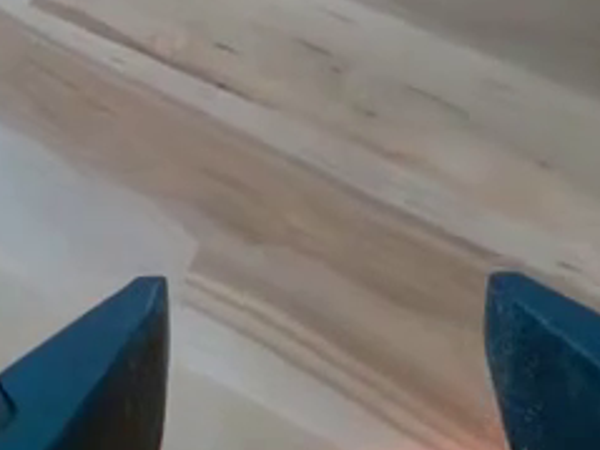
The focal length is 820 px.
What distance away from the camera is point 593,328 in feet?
0.291

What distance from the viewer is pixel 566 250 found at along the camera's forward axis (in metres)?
0.261

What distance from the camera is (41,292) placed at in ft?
0.909

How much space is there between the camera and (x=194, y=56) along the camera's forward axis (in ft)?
0.922

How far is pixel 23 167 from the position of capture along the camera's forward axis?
11.13 inches

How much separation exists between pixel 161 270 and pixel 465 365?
0.102 m

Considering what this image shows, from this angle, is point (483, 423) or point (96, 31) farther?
point (96, 31)

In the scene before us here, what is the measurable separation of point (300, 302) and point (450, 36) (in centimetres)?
10.1

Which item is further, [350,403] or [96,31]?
[96,31]

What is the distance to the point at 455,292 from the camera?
263 millimetres

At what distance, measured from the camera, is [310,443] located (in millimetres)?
262

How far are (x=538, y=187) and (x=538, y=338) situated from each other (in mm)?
181

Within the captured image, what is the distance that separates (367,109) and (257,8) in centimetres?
5.3

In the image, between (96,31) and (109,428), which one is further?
(96,31)

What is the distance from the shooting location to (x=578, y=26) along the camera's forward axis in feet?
0.881

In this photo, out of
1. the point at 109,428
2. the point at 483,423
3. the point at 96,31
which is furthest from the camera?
the point at 96,31

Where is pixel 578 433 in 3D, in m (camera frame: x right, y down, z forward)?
(0.028, 0.021, 0.084)

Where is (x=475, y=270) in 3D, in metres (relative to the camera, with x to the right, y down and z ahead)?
(0.055, 0.014, 0.263)

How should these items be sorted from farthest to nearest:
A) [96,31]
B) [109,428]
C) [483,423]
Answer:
[96,31], [483,423], [109,428]

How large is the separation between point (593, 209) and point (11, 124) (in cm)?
19.9

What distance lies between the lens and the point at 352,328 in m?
0.265

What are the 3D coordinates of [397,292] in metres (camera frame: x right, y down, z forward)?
(0.031, 0.021, 0.265)

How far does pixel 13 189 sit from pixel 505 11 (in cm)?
17.9
